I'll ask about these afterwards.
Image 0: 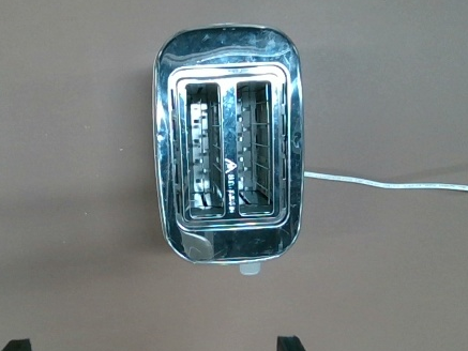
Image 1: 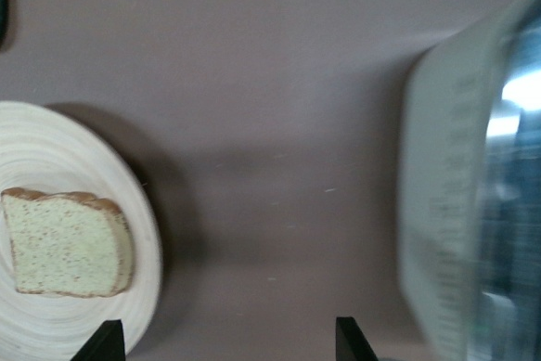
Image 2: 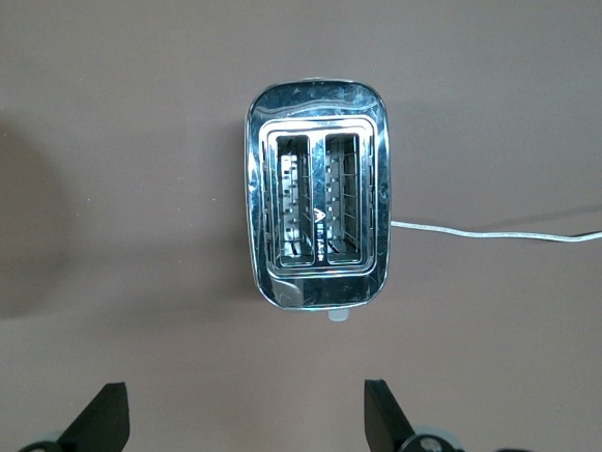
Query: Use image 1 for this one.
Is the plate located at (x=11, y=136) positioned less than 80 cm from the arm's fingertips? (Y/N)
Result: Y
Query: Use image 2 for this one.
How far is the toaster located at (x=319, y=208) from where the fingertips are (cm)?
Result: 29.3 cm
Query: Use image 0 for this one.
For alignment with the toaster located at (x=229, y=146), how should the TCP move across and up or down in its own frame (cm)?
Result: 6.2 cm to the right / 7.8 cm up
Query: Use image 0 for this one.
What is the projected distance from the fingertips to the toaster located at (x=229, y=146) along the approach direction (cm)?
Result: 27.7 cm
